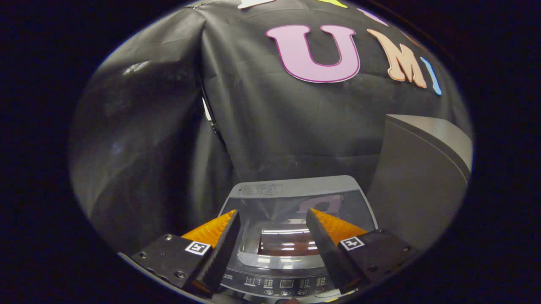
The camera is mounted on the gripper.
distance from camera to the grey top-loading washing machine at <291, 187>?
318 millimetres
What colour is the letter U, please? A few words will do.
Pinkish purple
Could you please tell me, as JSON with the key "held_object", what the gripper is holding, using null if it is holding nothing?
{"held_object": null}
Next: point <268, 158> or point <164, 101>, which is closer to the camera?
point <164, 101>
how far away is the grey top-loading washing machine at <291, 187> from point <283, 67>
365 millimetres
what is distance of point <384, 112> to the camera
311 millimetres
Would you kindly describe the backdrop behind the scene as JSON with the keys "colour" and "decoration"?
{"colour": "black", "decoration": "colourful letters"}
